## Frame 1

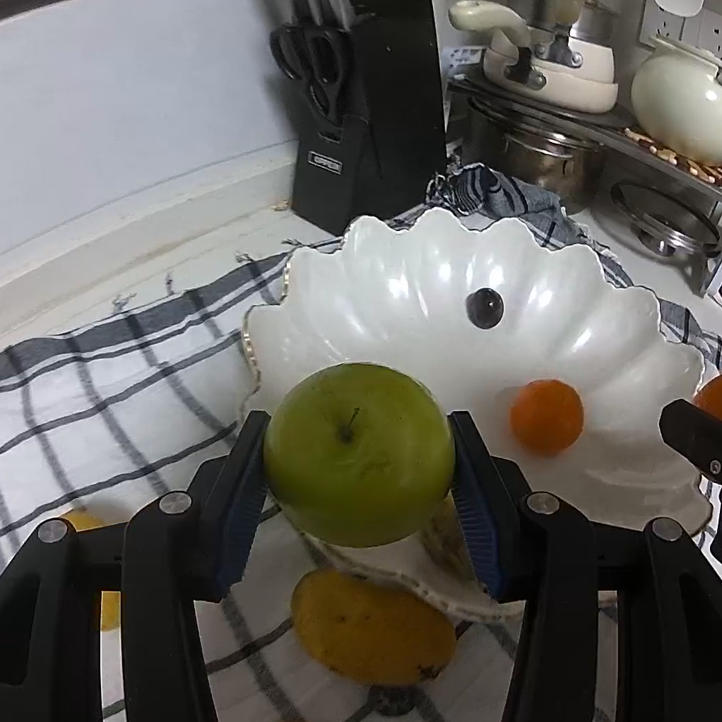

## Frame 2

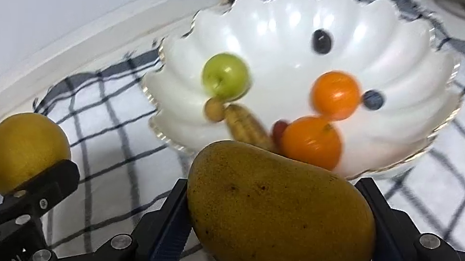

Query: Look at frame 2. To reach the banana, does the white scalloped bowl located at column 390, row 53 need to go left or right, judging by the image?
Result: left
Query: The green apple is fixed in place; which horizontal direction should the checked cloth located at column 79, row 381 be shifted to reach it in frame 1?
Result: right
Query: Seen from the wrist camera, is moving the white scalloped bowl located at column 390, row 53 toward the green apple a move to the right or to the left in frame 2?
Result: left
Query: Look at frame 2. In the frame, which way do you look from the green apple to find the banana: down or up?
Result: down
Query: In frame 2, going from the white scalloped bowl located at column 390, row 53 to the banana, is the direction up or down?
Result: down
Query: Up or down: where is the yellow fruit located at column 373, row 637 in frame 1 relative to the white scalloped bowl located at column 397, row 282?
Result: down
